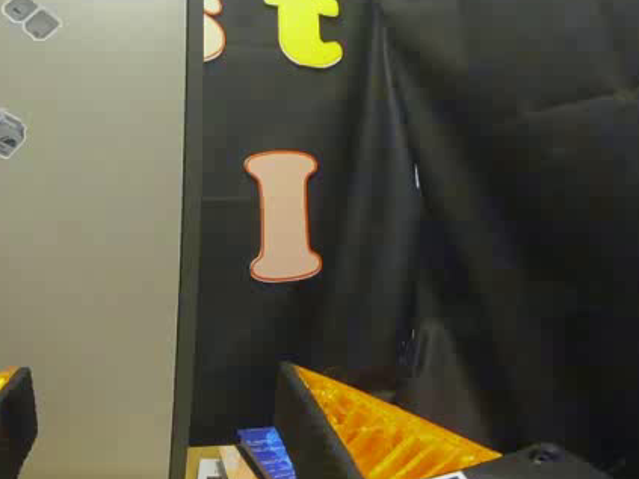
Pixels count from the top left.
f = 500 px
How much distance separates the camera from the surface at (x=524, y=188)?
86 centimeters

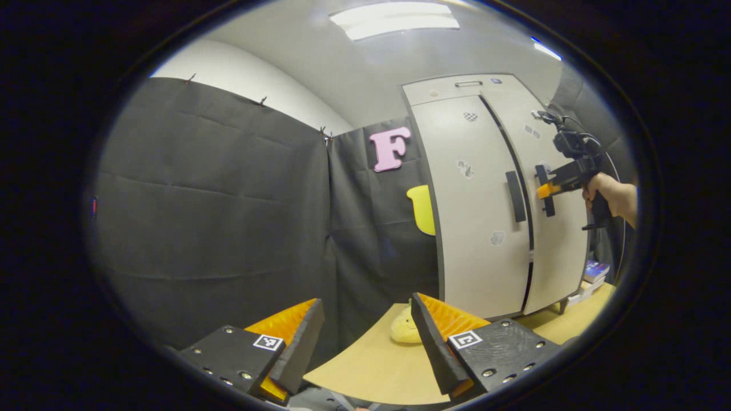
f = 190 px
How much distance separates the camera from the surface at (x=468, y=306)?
40 centimeters

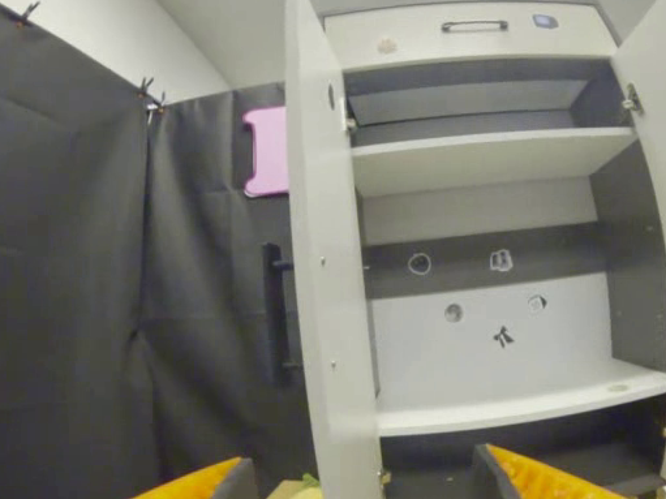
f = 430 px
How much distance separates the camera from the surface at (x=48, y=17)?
128 centimeters

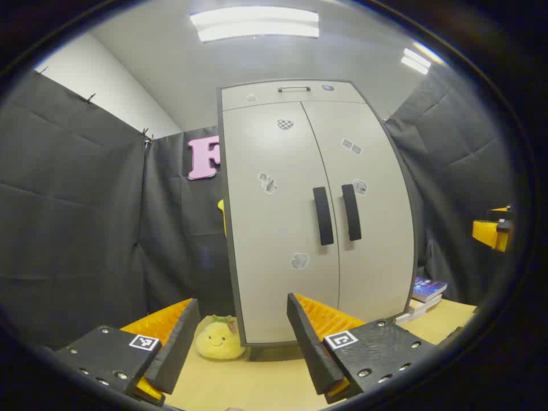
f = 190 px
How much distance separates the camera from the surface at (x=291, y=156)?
49 centimeters

